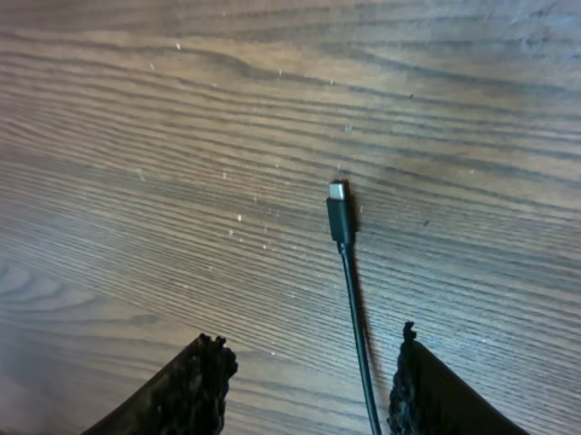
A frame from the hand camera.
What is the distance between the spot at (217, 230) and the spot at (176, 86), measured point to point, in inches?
Just about 3.0 in.

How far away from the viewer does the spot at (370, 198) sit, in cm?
That's 17.3 cm.

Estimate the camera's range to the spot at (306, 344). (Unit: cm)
21.2 cm from the camera.

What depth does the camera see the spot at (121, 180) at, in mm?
Roughly 232 mm from the viewpoint.

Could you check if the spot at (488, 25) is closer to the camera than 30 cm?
Yes.

